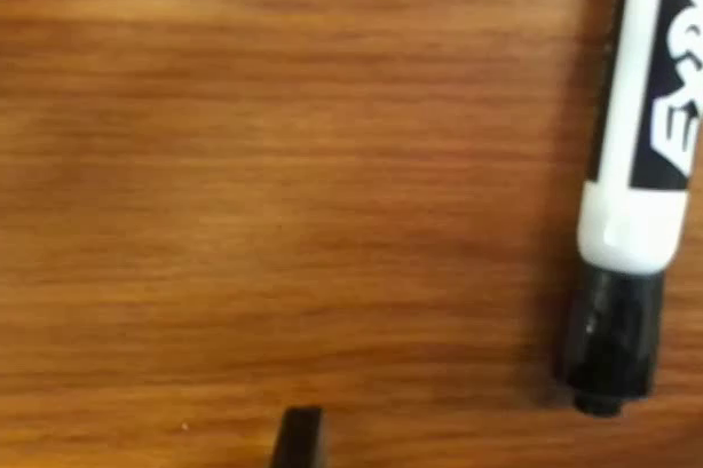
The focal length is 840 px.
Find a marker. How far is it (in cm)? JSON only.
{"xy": [645, 142], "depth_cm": 14.2}
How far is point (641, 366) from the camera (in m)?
0.154
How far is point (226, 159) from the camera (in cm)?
15.2
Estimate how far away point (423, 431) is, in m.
0.171
